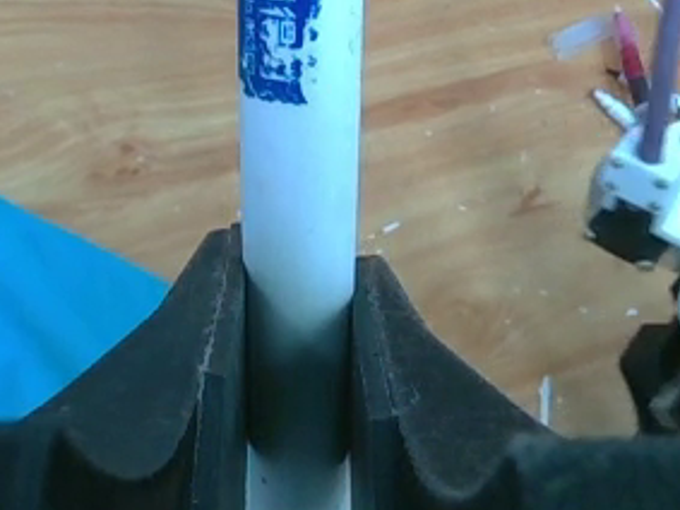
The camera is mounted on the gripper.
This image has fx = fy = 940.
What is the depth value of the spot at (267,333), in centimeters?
12.2cm.

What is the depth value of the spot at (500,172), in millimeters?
463mm.

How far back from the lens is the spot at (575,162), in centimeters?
47.8cm.

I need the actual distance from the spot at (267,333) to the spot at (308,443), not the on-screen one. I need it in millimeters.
18mm.

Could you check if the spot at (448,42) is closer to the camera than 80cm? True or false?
True.

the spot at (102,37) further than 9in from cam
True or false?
True.

